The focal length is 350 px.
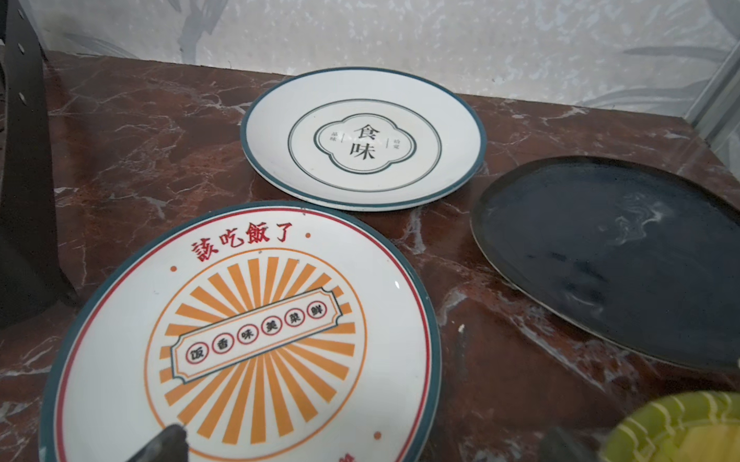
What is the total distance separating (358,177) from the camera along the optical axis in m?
0.28

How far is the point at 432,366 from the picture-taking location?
16.8 centimetres

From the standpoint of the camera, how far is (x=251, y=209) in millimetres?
230

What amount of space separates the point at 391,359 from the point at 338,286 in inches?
2.06

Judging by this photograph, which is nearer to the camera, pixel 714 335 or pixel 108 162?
pixel 714 335

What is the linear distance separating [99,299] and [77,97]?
274 millimetres

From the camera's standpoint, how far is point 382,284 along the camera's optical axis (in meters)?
0.20

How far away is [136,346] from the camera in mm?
175

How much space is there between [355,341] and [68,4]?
52.5 centimetres

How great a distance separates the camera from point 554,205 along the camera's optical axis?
25.9 cm

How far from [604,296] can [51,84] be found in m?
0.52

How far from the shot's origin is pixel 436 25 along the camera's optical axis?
392mm

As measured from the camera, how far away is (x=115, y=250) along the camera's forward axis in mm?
223

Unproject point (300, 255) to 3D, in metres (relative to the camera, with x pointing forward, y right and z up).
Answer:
(0.221, -0.044, -0.014)

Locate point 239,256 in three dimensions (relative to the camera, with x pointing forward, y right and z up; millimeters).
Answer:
(218, -82, -15)

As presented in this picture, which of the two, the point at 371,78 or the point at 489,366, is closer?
the point at 489,366

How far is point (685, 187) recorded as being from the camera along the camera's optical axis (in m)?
0.27

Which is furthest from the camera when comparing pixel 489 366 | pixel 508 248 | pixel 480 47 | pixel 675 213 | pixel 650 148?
pixel 480 47

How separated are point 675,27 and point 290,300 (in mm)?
451

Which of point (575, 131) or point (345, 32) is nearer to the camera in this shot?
point (575, 131)

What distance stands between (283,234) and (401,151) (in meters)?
0.13

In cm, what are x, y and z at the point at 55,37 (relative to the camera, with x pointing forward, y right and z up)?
(44.4, -40.3, 23.0)

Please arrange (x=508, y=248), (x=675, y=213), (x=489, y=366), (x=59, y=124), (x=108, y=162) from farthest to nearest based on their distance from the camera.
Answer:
1. (x=59, y=124)
2. (x=108, y=162)
3. (x=675, y=213)
4. (x=508, y=248)
5. (x=489, y=366)
